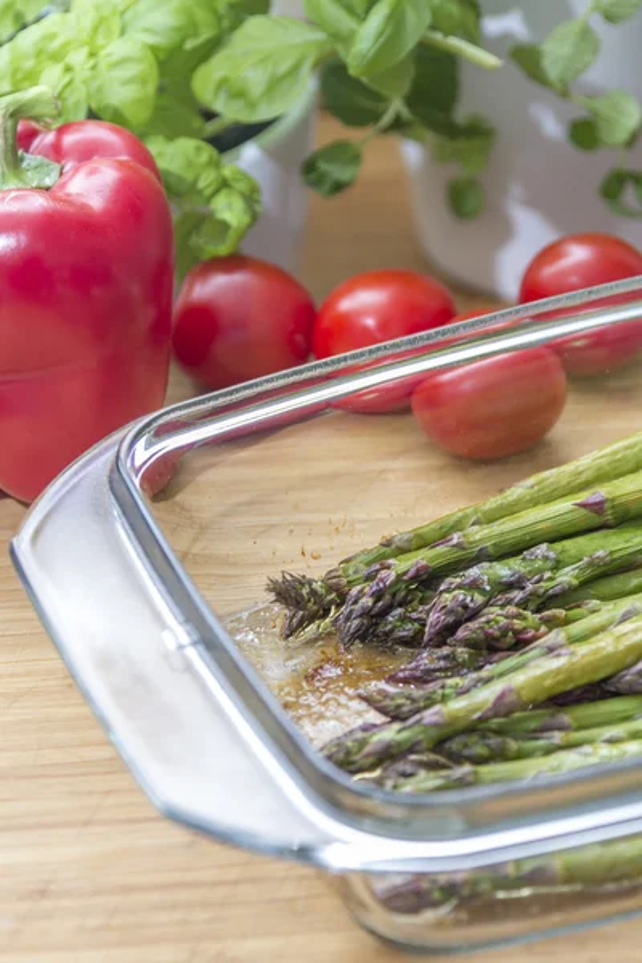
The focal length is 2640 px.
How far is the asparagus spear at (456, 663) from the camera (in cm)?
65.8
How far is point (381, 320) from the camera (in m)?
0.77
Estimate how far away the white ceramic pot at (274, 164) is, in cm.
82.0
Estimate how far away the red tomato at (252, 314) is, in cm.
77.9
